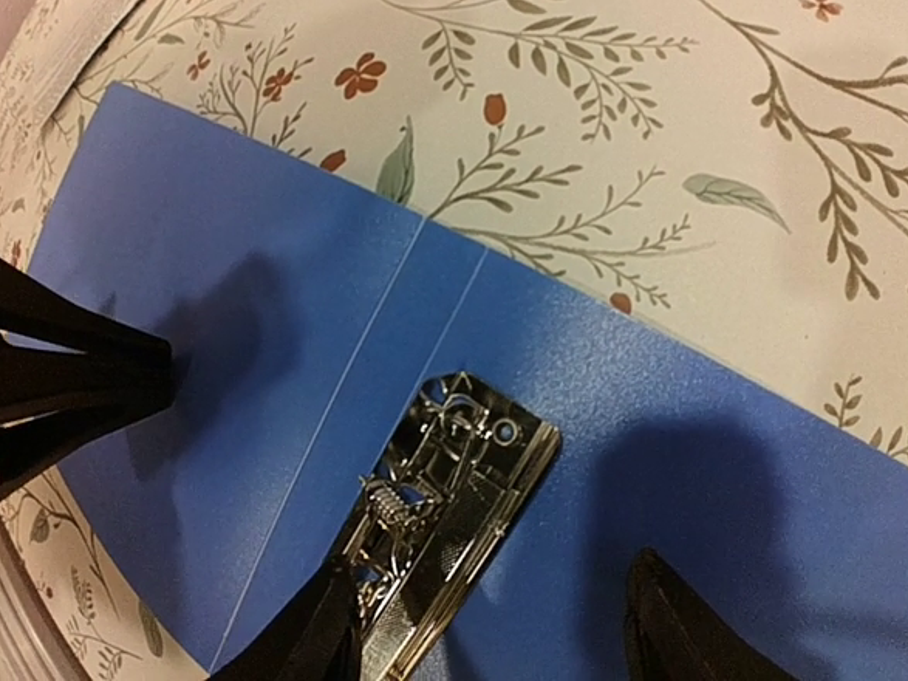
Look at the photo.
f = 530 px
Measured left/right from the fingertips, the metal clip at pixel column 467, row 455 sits 0.2 inches to the left.
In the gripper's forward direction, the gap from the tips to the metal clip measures 1.0 inches.
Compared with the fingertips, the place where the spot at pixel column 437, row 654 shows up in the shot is lower.
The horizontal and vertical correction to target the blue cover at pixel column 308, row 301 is 1.9 inches to the left and 1.3 inches up.
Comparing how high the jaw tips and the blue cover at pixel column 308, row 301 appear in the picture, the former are lower.
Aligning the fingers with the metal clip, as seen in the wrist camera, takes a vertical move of 0.5 inches up.
